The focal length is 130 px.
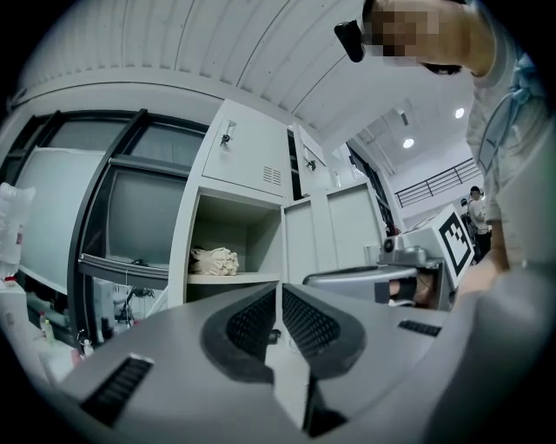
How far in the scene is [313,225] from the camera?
32.7 cm

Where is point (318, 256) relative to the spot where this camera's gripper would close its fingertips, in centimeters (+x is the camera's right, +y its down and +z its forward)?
(8.7, 2.7, 18.5)

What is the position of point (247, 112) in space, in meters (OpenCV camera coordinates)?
(-0.128, -0.459, 0.443)

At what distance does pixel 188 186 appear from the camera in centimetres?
26.8

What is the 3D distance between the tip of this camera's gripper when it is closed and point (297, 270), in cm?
23.6

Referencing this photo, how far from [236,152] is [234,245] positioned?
457 millimetres

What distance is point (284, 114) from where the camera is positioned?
1.22 metres

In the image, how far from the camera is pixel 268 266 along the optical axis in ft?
1.51

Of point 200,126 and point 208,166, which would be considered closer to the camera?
point 208,166

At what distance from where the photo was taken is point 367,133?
113.14 inches

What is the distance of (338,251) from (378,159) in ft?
17.06

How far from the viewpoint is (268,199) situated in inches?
14.72

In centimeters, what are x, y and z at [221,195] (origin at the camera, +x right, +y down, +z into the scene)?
(-14.7, -6.9, 32.0)

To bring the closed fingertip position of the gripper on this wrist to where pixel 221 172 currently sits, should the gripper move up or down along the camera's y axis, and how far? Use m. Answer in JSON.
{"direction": "up", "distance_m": 0.187}

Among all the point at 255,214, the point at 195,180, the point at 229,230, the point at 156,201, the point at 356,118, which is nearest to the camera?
the point at 195,180

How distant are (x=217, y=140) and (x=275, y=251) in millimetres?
396

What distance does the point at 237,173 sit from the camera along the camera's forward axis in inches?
13.59

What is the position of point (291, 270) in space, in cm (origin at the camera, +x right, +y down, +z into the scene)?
(3.6, 13.0, 33.9)

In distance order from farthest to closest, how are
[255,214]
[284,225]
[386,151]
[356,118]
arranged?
1. [386,151]
2. [356,118]
3. [255,214]
4. [284,225]

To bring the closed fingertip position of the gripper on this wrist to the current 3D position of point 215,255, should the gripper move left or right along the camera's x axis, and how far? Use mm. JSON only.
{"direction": "left", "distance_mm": 167}

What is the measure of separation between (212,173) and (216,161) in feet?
0.13

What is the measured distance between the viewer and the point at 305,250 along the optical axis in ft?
1.08

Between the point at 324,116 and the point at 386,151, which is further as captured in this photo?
the point at 386,151

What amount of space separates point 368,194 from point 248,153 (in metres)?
0.36

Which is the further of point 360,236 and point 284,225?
point 284,225

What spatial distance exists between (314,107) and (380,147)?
3.68 meters

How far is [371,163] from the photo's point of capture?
3.62 m
